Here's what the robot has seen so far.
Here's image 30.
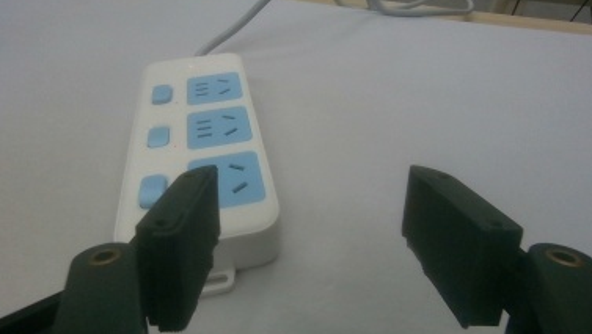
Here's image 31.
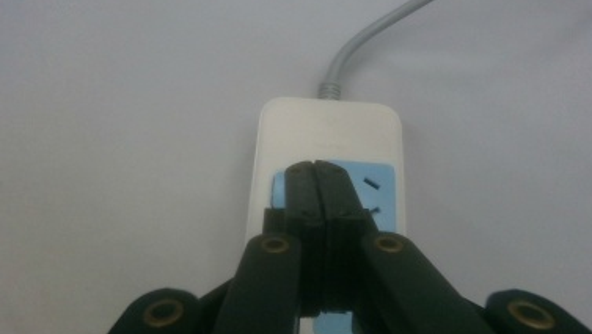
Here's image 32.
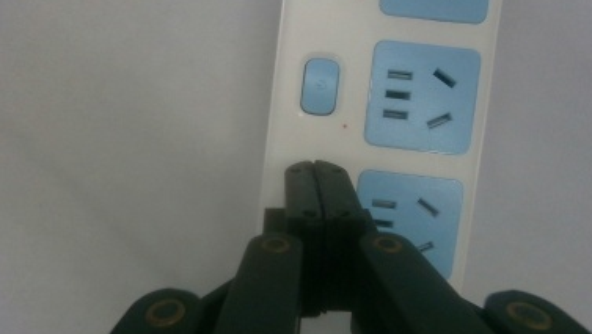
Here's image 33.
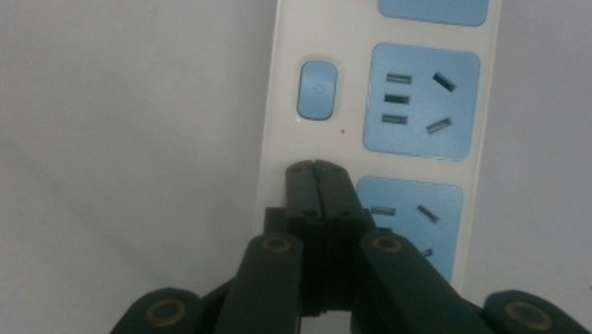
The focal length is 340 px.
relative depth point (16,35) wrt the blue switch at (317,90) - 2.2 centimetres.
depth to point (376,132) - 10.9 centimetres.
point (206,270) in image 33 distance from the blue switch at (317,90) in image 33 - 8.5 centimetres.
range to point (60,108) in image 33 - 13.3 centimetres.
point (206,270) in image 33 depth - 13.8 centimetres.
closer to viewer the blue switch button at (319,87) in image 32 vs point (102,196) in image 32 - The blue switch button at (319,87) in image 32.
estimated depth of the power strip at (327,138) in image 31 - 16.8 centimetres.
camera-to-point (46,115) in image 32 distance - 14.0 centimetres.
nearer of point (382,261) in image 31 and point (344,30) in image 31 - Point (382,261) in image 31.
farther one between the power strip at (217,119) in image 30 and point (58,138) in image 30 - Point (58,138) in image 30.
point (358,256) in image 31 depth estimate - 7.3 centimetres.
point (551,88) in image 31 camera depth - 21.9 centimetres.
